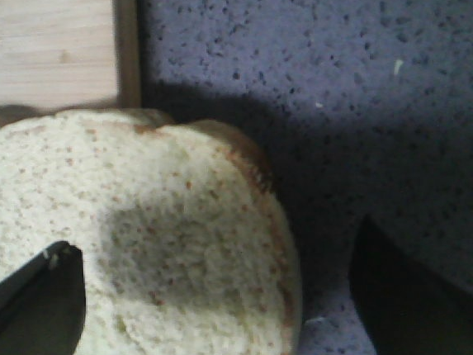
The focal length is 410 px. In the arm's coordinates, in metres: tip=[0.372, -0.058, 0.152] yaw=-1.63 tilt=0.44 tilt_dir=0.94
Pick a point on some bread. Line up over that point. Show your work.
Bread: at (169, 207)
Where the gripper would land: (226, 257)
Gap right in the picture ≈ -0.018 m
Gap up in the picture ≈ 0.015 m
Picture right, in the arm's axes = (cos(yaw), sin(yaw)) = (cos(-1.63), sin(-1.63)) = (-0.059, -0.998)
Picture up, in the arm's axes = (-sin(yaw), cos(yaw)) = (0.998, -0.059)
Move = gap right × picture right + gap up × picture up = -0.018 × (-0.059, -0.998) + 0.015 × (0.998, -0.059) = (0.016, 0.017) m
Target = tip + move = (0.372, -0.058) + (0.016, 0.017) = (0.388, -0.041) m
Length of the move = √(0.016² + 0.017²) = 0.023 m
Lined up already (within 0.02 m)? 0.023 ≥ 0.02, so no
